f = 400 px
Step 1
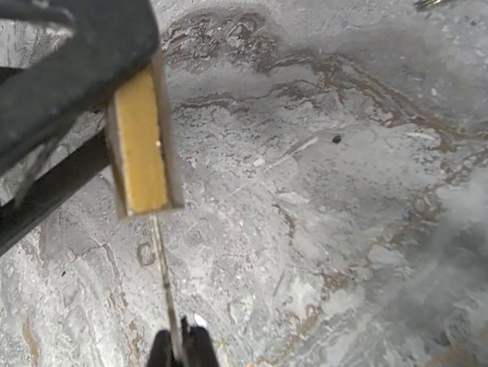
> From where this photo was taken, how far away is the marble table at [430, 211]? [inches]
6.6 in from the camera.
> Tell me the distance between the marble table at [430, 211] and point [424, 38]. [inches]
Straight line: 3.0 in.
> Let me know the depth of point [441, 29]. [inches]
Point [441, 29] sits about 7.5 in away.
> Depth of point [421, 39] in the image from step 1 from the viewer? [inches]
Its depth is about 7.6 in.
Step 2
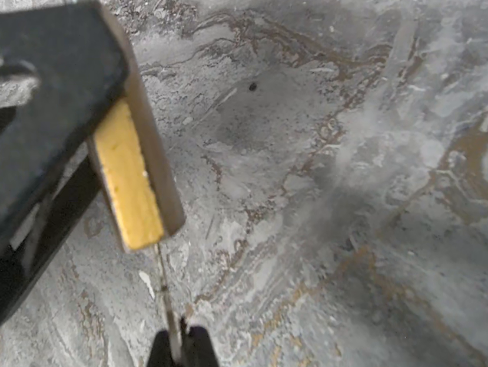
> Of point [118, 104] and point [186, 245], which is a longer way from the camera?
Point [186, 245], it's more distant.
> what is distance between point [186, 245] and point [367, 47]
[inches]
I'd say 4.5 in.
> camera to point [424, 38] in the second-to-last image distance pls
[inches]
Point [424, 38] in the second-to-last image sits about 7.6 in away.
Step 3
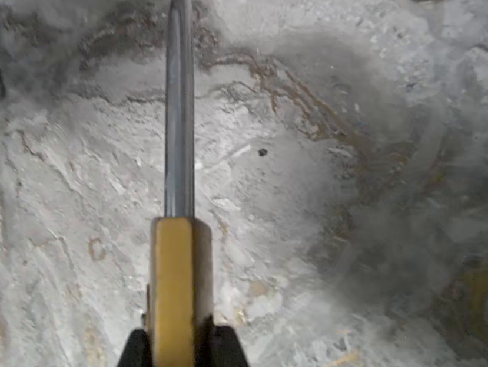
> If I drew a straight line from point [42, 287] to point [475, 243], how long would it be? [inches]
Somewhere around 8.9 in.
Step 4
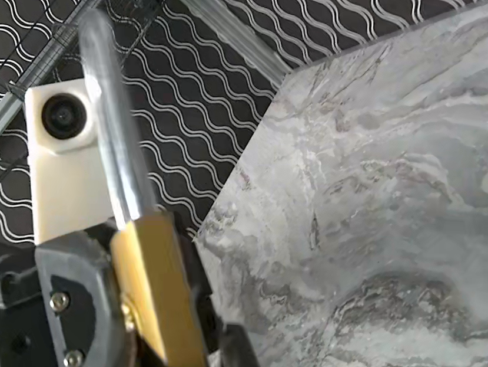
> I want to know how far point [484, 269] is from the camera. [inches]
12.8 in, roughly.
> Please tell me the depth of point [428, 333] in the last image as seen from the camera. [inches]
That's 13.0 in.
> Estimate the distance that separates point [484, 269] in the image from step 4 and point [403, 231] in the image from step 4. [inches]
I get 3.1 in.
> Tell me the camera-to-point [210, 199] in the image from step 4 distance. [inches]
Around 32.1 in.
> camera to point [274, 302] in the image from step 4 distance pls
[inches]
That's 18.6 in.
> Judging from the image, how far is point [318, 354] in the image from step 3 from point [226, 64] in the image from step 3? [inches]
approx 5.3 in
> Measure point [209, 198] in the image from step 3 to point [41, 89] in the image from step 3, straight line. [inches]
The distance is about 6.6 in.
